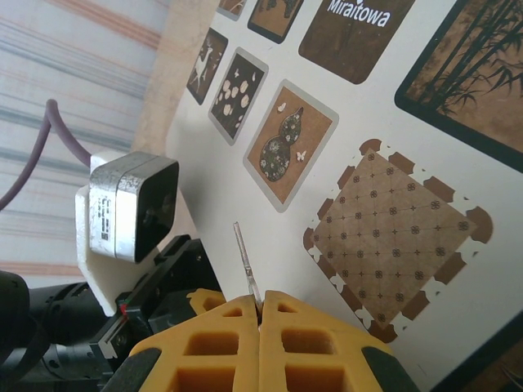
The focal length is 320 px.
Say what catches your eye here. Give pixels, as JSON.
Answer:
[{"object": "key", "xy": [246, 261]}]

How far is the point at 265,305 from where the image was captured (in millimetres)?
83

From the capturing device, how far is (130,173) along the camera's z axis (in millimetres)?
136

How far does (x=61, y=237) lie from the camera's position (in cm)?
67.8

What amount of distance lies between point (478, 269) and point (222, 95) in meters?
0.138

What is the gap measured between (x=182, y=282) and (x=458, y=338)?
0.142 meters

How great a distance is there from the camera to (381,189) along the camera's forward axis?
84 millimetres

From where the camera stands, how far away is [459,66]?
74 mm

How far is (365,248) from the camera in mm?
84

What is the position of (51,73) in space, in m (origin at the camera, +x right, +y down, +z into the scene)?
(-0.386, -0.224, 0.590)

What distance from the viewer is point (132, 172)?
13.7cm

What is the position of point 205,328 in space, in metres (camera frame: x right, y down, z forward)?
(-0.012, 0.031, 0.073)

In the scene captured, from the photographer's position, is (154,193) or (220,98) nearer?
(154,193)

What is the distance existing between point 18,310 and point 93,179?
0.089 meters

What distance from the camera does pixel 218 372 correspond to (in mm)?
60

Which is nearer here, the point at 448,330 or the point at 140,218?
the point at 448,330

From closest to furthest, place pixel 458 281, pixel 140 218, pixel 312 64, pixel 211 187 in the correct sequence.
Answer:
pixel 458 281, pixel 312 64, pixel 140 218, pixel 211 187

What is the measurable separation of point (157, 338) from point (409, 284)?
5.6 cm
